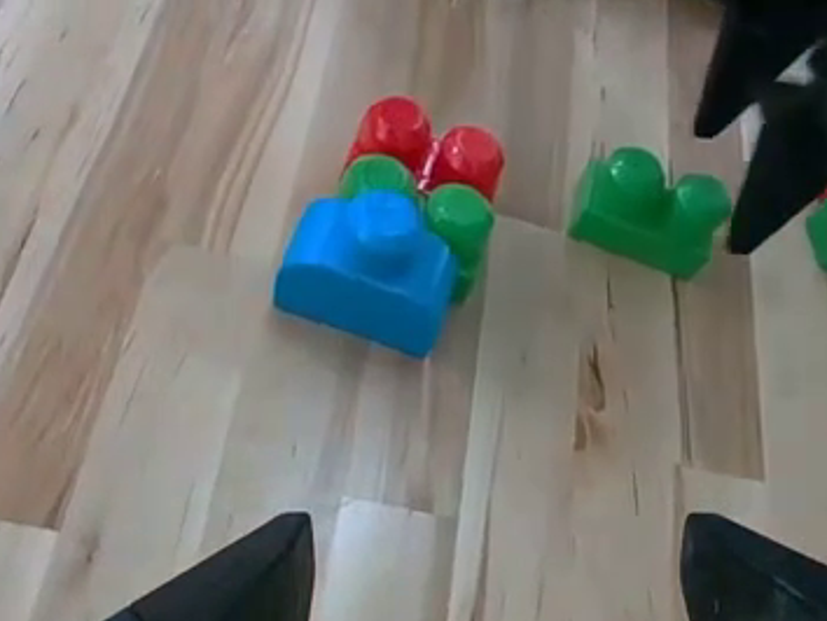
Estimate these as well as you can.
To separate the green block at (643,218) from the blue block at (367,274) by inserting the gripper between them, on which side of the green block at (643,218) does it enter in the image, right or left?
left
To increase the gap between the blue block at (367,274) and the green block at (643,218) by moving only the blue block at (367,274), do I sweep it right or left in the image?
left
